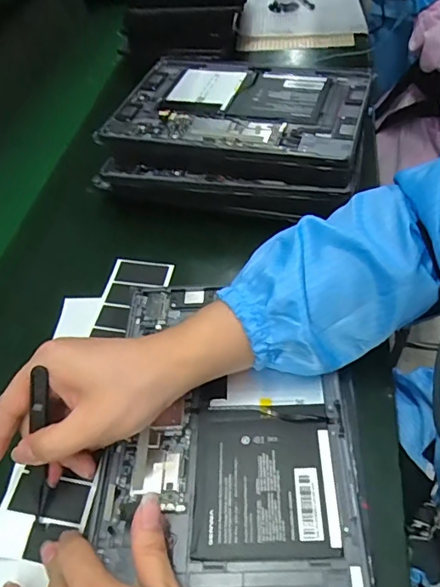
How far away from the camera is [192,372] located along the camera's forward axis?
31.5 centimetres

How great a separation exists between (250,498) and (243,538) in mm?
24

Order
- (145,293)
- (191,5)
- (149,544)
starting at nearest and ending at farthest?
1. (149,544)
2. (145,293)
3. (191,5)

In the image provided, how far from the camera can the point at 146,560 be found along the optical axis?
0.881ft

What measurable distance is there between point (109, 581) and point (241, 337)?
0.508 ft

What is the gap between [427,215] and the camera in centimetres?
31.4

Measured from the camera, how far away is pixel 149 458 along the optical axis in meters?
0.337

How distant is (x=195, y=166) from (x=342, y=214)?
194mm

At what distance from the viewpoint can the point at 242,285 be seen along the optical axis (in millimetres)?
339

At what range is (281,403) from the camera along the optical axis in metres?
0.351

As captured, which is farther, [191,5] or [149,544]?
[191,5]

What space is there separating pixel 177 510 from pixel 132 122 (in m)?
0.383

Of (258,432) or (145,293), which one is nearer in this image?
(258,432)

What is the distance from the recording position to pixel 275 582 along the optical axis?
0.282 meters

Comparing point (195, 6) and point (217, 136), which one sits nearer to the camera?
point (217, 136)

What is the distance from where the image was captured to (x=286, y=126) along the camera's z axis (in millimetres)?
476

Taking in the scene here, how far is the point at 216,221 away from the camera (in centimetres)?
51.9

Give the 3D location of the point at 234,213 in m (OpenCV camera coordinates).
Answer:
(0.015, -0.081, 0.493)

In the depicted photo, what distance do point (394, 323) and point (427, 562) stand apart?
18.6 cm

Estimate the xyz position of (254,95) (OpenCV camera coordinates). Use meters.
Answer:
(0.038, -0.216, 0.525)

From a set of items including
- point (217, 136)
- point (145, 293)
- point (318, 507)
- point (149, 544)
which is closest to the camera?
point (149, 544)

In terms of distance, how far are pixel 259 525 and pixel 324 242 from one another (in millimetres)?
186

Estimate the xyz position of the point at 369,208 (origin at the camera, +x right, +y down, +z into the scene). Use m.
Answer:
(0.107, -0.061, 0.341)
